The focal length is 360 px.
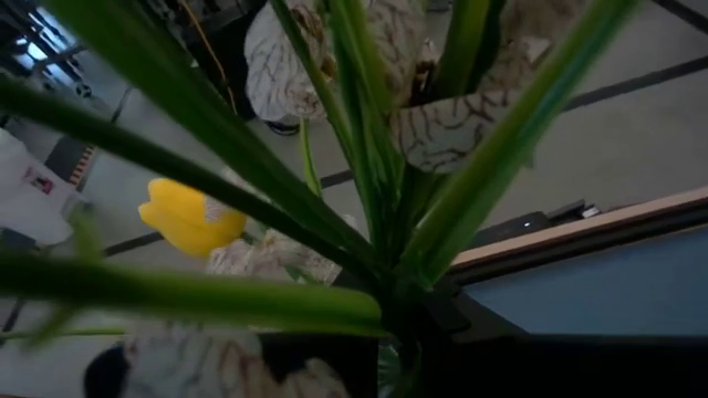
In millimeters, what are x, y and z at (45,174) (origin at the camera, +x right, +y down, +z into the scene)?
(-1831, -167, 2089)

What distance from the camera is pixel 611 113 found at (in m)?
1.61

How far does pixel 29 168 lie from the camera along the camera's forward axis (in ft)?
6.47

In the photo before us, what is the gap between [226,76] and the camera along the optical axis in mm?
2183

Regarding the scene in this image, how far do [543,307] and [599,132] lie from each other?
155.2cm

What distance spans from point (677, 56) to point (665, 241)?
1.93 meters

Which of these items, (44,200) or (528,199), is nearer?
(528,199)

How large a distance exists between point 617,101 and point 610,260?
1.66 meters

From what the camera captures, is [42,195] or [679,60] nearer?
[679,60]

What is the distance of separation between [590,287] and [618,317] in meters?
0.04

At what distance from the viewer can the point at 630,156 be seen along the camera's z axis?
1451 millimetres

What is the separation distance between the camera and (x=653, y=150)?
143.0 centimetres

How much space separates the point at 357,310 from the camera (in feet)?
0.22

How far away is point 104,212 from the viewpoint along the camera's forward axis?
223.1cm

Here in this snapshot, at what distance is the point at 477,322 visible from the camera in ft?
0.20

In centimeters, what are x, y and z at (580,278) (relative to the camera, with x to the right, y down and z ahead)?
(23.3, 7.9, 37.0)

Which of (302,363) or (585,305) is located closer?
(302,363)
